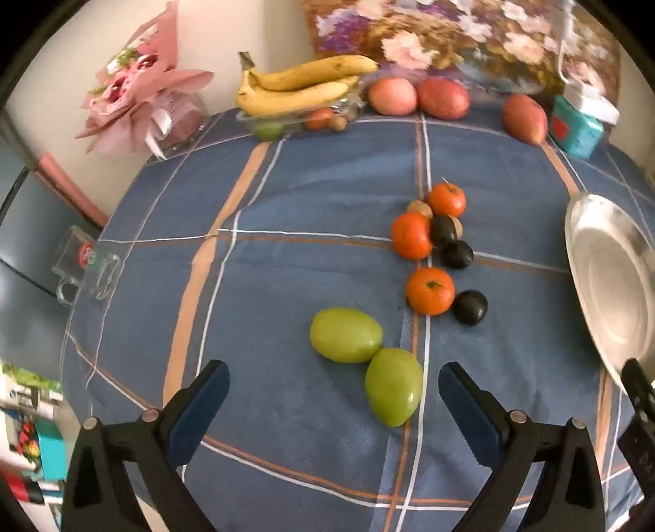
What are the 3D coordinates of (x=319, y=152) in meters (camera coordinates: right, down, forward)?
(-0.016, -0.173, 0.292)

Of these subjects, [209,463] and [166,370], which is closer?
[209,463]

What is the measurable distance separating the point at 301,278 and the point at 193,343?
0.130 m

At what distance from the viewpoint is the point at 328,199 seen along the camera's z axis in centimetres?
25.5

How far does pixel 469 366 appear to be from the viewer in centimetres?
16.8

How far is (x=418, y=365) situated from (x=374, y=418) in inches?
2.10

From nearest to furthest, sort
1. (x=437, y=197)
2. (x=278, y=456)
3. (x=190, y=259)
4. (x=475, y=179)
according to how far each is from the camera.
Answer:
(x=278, y=456) < (x=437, y=197) < (x=475, y=179) < (x=190, y=259)

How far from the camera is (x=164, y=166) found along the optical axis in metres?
0.398

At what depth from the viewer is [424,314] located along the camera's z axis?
0.632ft

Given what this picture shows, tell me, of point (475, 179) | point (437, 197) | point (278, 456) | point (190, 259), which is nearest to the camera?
point (278, 456)

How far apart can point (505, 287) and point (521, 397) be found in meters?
0.098

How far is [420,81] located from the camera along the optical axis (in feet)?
0.933

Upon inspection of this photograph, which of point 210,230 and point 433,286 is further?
point 210,230

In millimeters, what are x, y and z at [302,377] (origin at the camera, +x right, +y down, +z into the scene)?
(-23, 72, 192)

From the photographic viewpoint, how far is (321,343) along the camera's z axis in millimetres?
173

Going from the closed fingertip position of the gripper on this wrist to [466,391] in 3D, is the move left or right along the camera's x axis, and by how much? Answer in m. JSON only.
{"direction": "right", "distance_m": 0.050}

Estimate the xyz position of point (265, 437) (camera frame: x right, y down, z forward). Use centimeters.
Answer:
(-5.4, 12.4, 17.6)

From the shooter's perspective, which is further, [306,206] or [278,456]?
[306,206]

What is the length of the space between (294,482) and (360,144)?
14.51 inches

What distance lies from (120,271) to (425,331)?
1.439 ft

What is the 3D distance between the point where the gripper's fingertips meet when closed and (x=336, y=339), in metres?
0.039

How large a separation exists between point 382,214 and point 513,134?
26.5 cm

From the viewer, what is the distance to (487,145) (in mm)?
246

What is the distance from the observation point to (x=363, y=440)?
162mm

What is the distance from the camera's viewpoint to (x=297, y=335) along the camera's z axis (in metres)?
0.206

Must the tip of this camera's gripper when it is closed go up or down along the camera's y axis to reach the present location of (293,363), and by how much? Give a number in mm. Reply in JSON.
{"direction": "down", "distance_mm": 28}

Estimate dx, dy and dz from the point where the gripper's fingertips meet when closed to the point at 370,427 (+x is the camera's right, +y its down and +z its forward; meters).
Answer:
(0.030, 0.071, 0.036)
